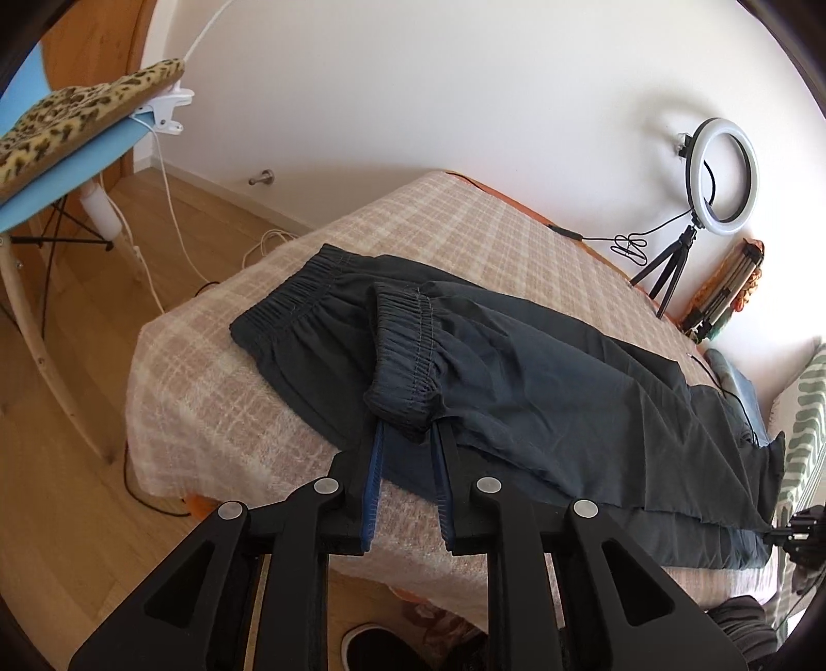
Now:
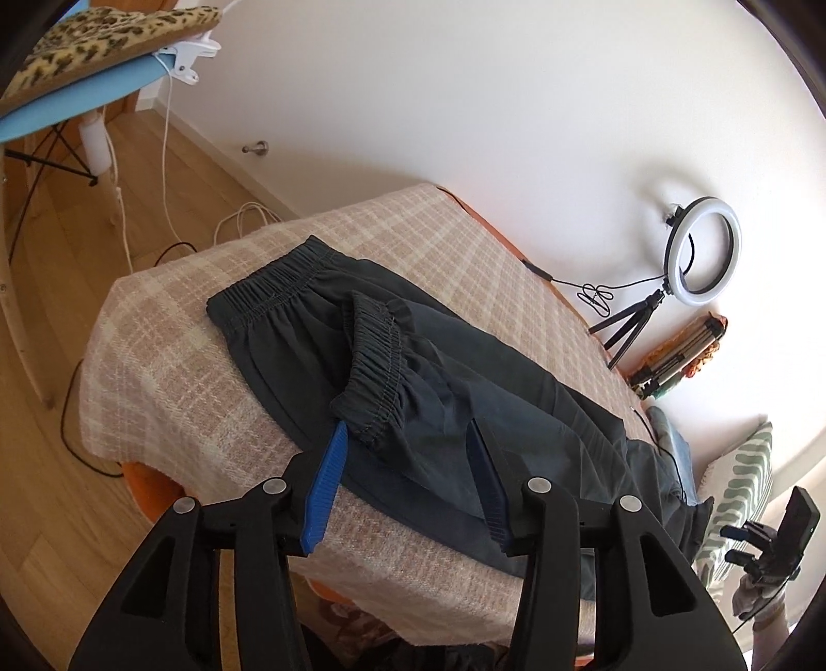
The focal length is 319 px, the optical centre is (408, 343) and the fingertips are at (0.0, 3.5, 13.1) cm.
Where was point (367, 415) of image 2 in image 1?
[402, 394]
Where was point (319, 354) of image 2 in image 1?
[350, 356]
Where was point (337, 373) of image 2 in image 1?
[368, 371]
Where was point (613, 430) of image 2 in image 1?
[669, 375]
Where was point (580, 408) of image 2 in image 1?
[633, 358]
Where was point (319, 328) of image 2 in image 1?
[345, 331]
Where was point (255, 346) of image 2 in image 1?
[282, 360]
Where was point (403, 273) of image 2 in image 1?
[426, 260]
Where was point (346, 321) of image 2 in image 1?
[371, 320]
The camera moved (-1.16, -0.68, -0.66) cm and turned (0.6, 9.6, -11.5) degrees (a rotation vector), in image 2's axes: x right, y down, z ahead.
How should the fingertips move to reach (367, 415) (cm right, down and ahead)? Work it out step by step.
Same point in image 1: (402, 394)
Lens distortion: small
Without the rotation = (402, 394) rotated by (-0.6, -9.6, 11.5) degrees = (337, 391)
Shift in x = 337 − 367 = -30 px
Pixels from centre = 337 − 408 = -71 px
Depth = (focal length × move right − pixels from centre × move ahead) / shift = (319 × (-1.16) − (-71) × (-0.66)) / (-30) = (-370.04 − 46.86) / (-30) = -416.9 / (-30) = 13.9 cm
Right of the camera = (x − centre x) × depth / focal length = (367 − 408) × 13.9 / 319 = -1.8 cm
Down from the camera = (y − centre y) × depth / focal length = (415 − 343) × 13.9 / 319 = 3.1 cm
From the fingertips = (right, down, depth) − fingertips = (-1.8, 3.1, 13.9) − (0.0, 3.5, 13.1) = (-1.8, -0.4, 0.8) cm
Between the fingers? maybe
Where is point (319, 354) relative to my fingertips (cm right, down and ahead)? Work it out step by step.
Same point in image 1: (350, 356)
Lens distortion: small
Without the rotation = (350, 356) rotated by (-0.6, -9.6, 11.5) degrees = (291, 342)
Shift in x = 291 − 319 = -28 px
Pixels from centre = 291 − 408 = -117 px
Depth = (focal length × move right − pixels from centre × move ahead) / shift = (319 × (-1.16) − (-117) × (-0.66)) / (-28) = (-370.04 − 77.22) / (-28) = -447.26 / (-28) = 16.0 cm
Right of the camera = (x − centre x) × depth / focal length = (319 − 408) × 16.0 / 319 = -4.5 cm
Down from the camera = (y − centre y) × depth / focal length = (354 − 343) × 16.0 / 319 = 0.6 cm
From the fingertips = (right, down, depth) − fingertips = (-4.5, 0.6, 16.0) − (0.0, 3.5, 13.1) = (-4.5, -2.9, 2.9) cm
Between the fingers? no
